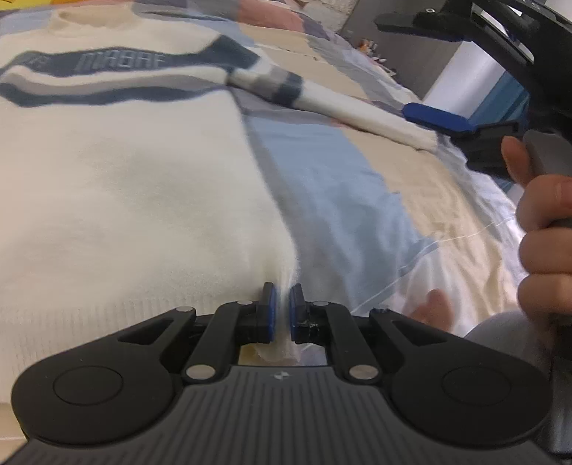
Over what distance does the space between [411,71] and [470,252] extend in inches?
56.06

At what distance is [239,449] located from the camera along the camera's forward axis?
38 millimetres

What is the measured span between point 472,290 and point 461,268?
3.2 centimetres

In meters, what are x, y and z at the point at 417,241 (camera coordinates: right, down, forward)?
(0.144, 0.010, 0.282)

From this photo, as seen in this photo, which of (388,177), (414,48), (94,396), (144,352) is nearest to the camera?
(94,396)

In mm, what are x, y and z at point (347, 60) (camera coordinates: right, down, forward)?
(210, -585, 806)

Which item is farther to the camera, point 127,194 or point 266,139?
point 266,139

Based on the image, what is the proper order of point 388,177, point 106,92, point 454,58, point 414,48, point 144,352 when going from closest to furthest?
1. point 144,352
2. point 106,92
3. point 388,177
4. point 454,58
5. point 414,48

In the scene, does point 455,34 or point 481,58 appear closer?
point 455,34

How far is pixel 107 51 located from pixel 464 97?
1.870 metres

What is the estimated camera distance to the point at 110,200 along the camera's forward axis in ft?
0.526

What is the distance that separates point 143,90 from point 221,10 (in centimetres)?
60.9

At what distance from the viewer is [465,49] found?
1008 mm

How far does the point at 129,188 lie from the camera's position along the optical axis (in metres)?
0.176

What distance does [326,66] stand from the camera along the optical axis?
654 millimetres

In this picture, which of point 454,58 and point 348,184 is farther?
point 454,58

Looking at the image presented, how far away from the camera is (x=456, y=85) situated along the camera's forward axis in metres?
1.242

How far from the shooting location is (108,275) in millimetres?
132

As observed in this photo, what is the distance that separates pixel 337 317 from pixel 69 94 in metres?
0.328

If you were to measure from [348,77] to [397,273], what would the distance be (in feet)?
2.015

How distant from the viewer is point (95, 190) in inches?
6.28

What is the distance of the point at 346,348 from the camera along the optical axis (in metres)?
0.072

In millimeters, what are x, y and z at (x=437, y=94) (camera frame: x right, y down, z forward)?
(857, -770, 1256)
